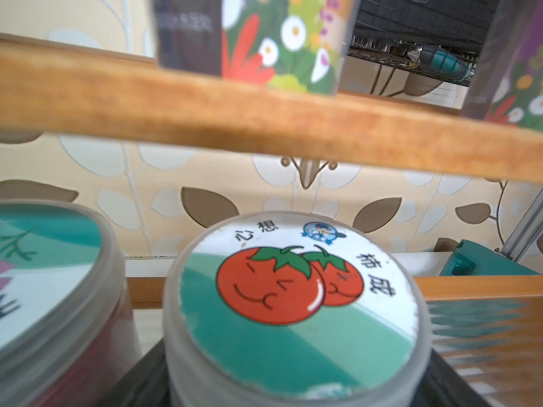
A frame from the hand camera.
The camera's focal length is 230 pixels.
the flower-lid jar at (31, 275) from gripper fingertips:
8.6 centimeters
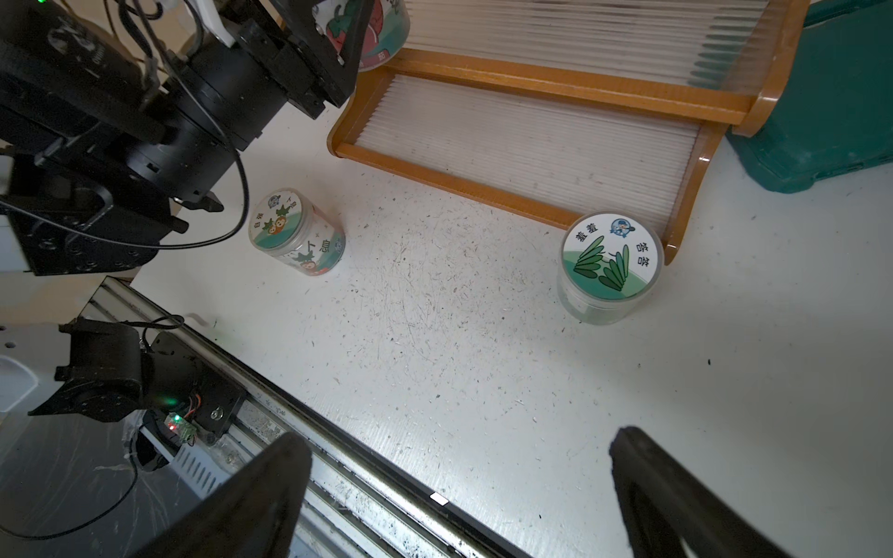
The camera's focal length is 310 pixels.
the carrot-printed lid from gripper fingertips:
36.3 centimeters
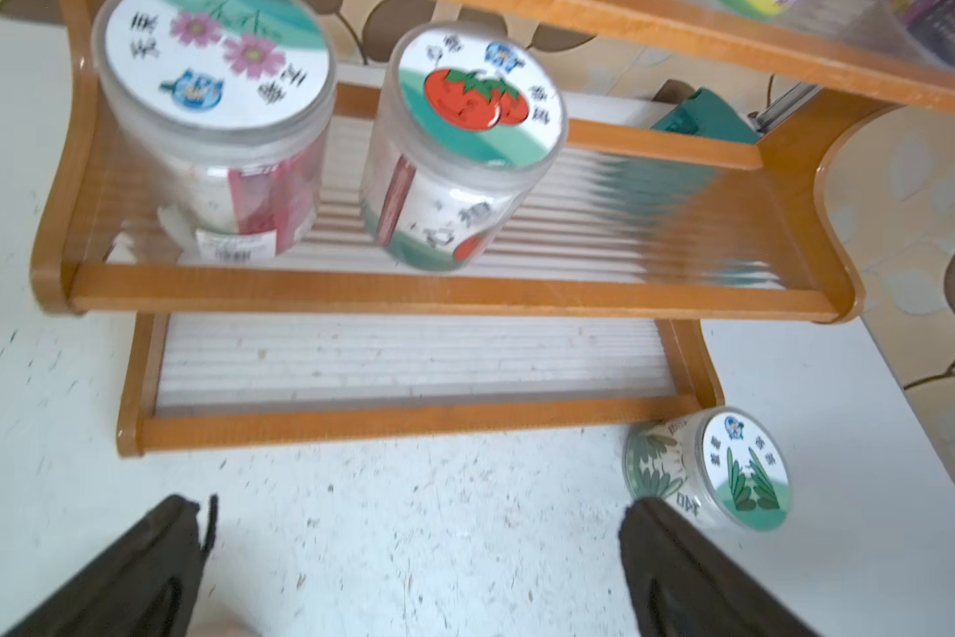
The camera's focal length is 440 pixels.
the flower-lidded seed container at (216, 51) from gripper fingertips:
15.9 centimeters
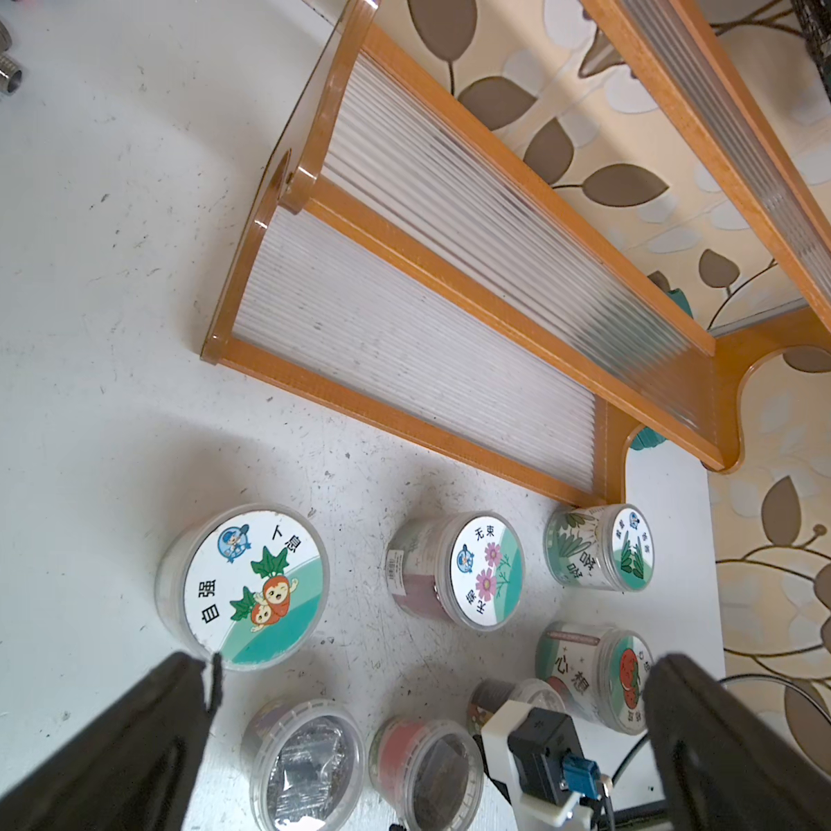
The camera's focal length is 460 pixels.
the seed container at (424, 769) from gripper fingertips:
30.7 centimeters
